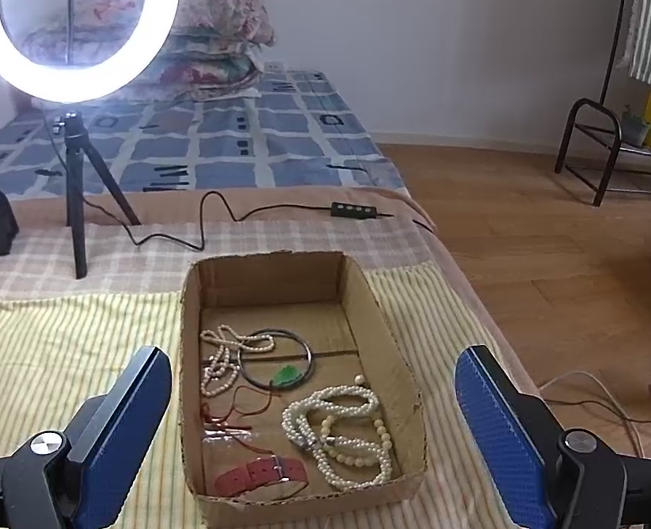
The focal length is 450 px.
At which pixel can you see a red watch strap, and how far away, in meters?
(262, 471), 0.268 meters

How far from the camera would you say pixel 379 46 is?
161.2 cm

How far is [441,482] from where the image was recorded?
12.92 inches

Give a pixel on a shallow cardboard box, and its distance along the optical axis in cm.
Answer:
[408, 403], 34.1 cm

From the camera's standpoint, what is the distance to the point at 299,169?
826 millimetres

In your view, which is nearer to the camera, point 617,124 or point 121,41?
point 121,41

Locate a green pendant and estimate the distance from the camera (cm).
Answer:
(288, 373), 40.3 cm

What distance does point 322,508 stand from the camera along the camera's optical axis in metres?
0.277

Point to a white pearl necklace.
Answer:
[337, 434]

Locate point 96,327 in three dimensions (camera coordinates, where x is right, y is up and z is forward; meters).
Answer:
(-0.240, -0.070, 0.425)

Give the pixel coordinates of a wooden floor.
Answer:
(576,272)

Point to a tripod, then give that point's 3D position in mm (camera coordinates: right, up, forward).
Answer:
(76, 185), at (-303, 93, 480)

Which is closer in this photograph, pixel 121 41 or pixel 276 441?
pixel 276 441

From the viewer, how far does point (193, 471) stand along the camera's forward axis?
0.917 feet

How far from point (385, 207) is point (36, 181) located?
64.1cm

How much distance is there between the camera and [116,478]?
3.02 inches

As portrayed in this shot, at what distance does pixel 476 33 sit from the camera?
162.2 cm

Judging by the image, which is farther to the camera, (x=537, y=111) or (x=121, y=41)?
(x=537, y=111)

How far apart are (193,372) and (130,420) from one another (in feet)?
0.964

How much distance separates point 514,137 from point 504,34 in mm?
506

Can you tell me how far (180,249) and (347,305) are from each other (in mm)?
237

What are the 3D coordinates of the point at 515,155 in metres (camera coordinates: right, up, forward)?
(0.892, 0.497, 1.920)

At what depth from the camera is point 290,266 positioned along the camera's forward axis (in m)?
0.464
